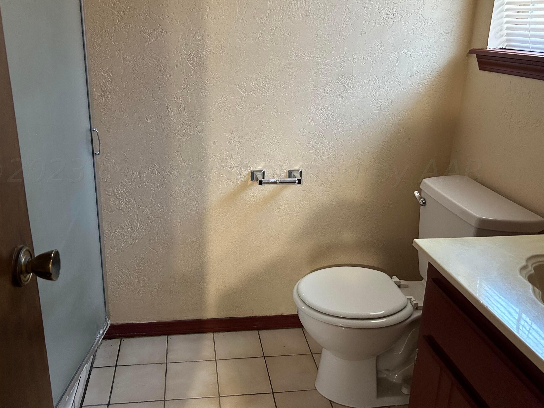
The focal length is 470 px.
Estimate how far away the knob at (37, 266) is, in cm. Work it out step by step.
Edges: (13, 265), (60, 265)
Actual span: about 8.1 cm
Span in the image = 60 - 13 = 47 px
Distance = focal length * actual span / span in the image = 470 * 8.1 / 47 = 81.0 cm
